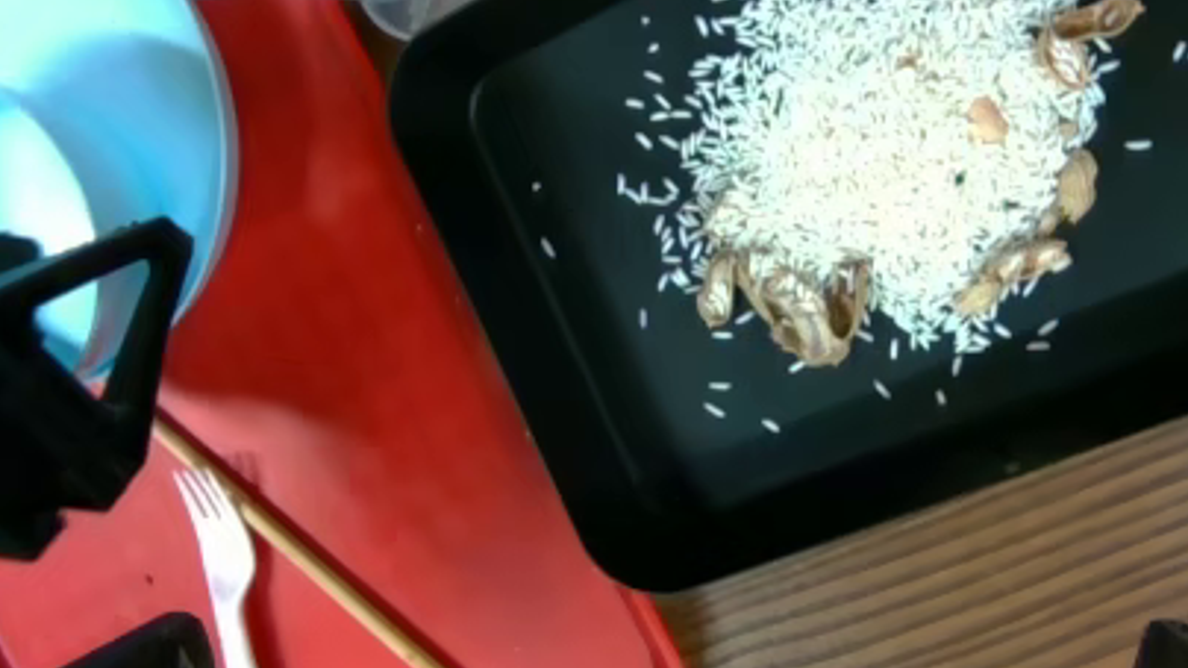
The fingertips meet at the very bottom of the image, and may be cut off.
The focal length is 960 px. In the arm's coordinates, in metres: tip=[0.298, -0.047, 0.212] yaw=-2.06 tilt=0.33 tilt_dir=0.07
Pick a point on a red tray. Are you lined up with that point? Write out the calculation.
Red tray: pixel (330, 378)
Going straight down, the gripper lands at: (796, 327)
Error right in the picture ≈ -0.169 m
Error up in the picture ≈ -0.027 m
Picture right, in the arm's axes = (cos(yaw), sin(yaw)) = (cos(-2.06), sin(-2.06)) = (-0.470, -0.883)
Picture up, in the arm's axes = (-sin(yaw), cos(yaw)) = (0.883, -0.470)
Move = error right · picture right + error up · picture up = -0.169 · (-0.470, -0.883) + (-0.027) · (0.883, -0.470) = (0.056, 0.162) m
Goal = tip + move = (0.298, -0.047) + (0.056, 0.162) = (0.354, 0.115) m
Length of the move = √(0.056² + 0.162²) = 0.171 m
Lined up (within 0.02 m)? 0.171 ≥ 0.02, so no
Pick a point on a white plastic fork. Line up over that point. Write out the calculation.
White plastic fork: pixel (224, 539)
Going straight down, the gripper lands at: (796, 327)
Error right in the picture ≈ -0.216 m
Error up in the picture ≈ -0.091 m
Picture right, in the arm's axes = (cos(yaw), sin(yaw)) = (cos(-2.06), sin(-2.06)) = (-0.470, -0.883)
Picture up, in the arm's axes = (-sin(yaw), cos(yaw)) = (0.883, -0.470)
Move = error right · picture right + error up · picture up = -0.216 · (-0.470, -0.883) + (-0.091) · (0.883, -0.470) = (0.021, 0.233) m
Goal = tip + move = (0.298, -0.047) + (0.021, 0.233) = (0.319, 0.186) m
Length of the move = √(0.021² + 0.233²) = 0.234 m
Lined up before the move (within 0.02 m)? 0.234 ≥ 0.02, so no
